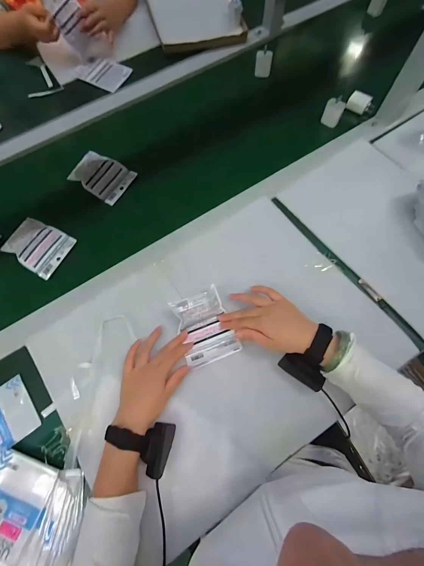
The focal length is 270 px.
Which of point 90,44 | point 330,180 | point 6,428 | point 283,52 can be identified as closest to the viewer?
point 6,428

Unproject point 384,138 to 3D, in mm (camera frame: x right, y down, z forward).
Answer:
(412, -344, 642)

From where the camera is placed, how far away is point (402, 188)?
1.710 ft

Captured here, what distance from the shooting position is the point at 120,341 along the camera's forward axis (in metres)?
0.476

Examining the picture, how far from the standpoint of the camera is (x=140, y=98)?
28.96 inches

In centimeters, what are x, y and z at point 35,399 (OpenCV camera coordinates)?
(-29.7, 19.6, 45.3)

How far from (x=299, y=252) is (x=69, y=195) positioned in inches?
24.11

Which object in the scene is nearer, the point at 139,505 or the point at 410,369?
the point at 139,505

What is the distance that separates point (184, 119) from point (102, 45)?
11.13 inches

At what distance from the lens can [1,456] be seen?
0.415 meters

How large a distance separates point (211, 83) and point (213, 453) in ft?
2.845

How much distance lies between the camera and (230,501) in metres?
0.418

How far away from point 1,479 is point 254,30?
1.165 metres

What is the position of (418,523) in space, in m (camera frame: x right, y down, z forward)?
(0.176, 0.205, 0.230)

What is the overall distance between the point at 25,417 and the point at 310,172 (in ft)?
2.409

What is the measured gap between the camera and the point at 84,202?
0.741 meters

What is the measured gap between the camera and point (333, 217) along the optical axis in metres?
0.612

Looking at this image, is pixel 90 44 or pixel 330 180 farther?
pixel 90 44

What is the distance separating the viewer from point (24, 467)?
1.333 feet

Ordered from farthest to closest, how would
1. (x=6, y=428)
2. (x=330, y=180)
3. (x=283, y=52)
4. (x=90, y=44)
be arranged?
(x=283, y=52) > (x=90, y=44) > (x=330, y=180) > (x=6, y=428)

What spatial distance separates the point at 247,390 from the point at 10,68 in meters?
1.284

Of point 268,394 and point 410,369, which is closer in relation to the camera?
point 268,394

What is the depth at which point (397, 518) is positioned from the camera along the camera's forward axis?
0.238m
